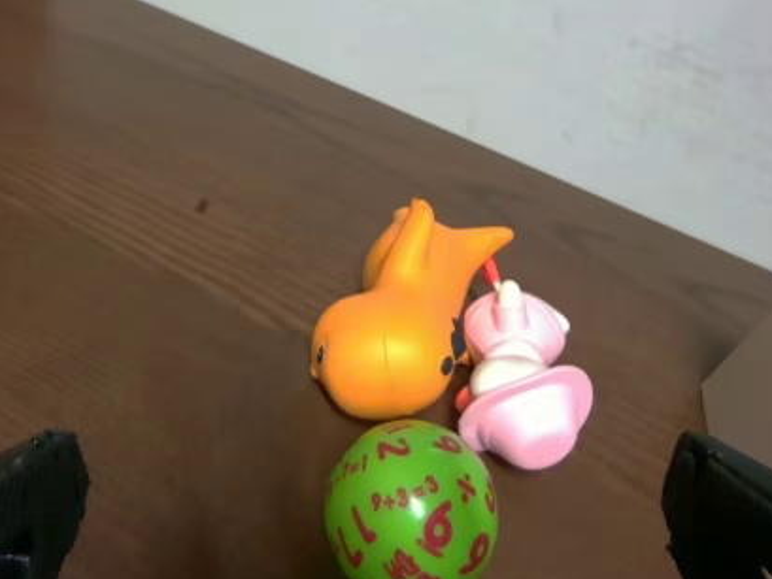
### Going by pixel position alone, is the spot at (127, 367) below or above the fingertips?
In the image, the spot at (127, 367) is above the fingertips.

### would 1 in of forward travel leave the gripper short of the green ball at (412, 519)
Yes.

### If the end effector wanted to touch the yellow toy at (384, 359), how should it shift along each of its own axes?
The hand-frame displacement from the fingertips to the yellow toy at (384, 359) is 0.3 in right, 3.6 in down and 6.0 in forward.

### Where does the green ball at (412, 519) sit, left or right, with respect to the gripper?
The lateral correction needed for the green ball at (412, 519) is to the right.

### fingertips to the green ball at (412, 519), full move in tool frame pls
Measured from the fingertips in the gripper frame, the green ball at (412, 519) lies 0.7 in right, 4.1 in down and 3.0 in forward.

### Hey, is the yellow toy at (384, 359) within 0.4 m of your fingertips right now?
Yes.

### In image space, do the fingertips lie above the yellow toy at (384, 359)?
No.

